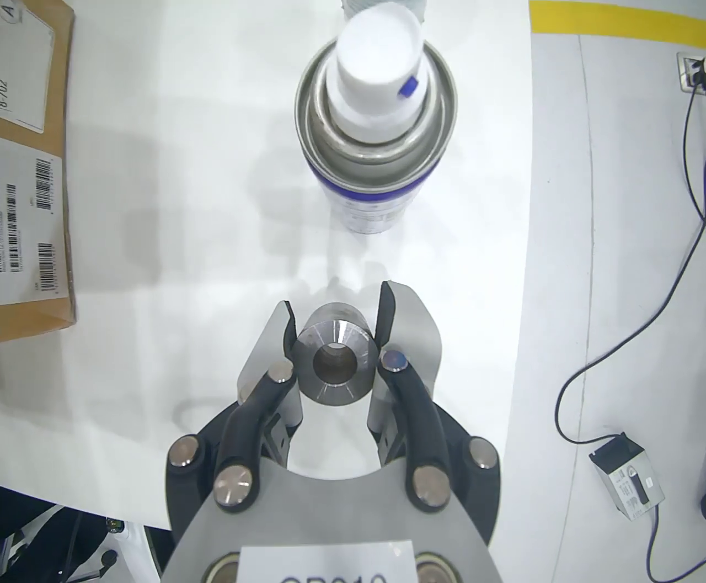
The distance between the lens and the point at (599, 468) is 28.1in.
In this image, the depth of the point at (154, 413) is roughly 7.9in.
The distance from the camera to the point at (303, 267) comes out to 7.1in.
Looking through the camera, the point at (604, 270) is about 26.1in away.
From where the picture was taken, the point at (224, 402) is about 7.7in away.
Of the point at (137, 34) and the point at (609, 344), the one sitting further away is the point at (609, 344).
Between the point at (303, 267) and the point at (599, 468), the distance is 41.3in.
